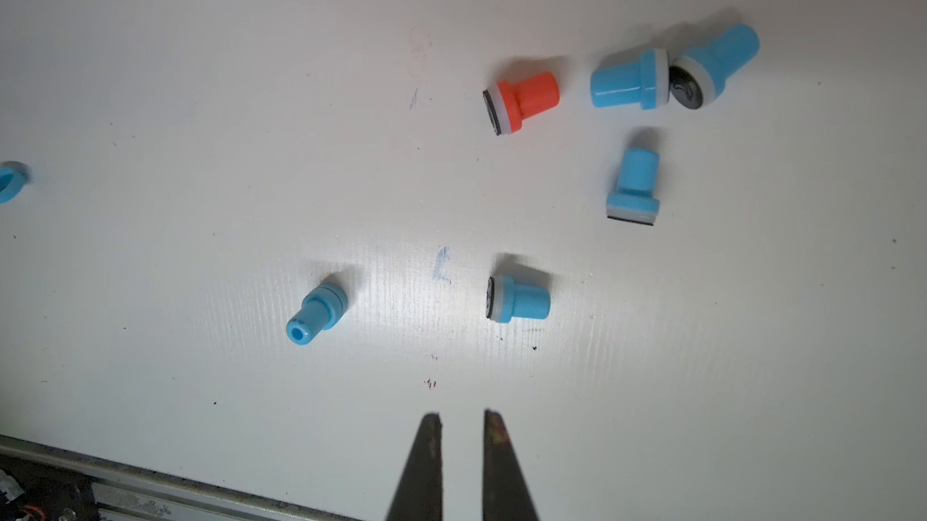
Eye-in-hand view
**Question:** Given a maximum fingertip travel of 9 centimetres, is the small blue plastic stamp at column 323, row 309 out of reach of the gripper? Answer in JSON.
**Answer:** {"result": true}

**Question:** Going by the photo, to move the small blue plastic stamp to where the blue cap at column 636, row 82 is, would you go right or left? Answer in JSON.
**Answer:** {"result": "right"}

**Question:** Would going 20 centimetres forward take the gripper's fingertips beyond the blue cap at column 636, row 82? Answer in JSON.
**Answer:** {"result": true}

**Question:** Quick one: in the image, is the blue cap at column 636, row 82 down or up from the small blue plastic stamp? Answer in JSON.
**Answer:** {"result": "up"}

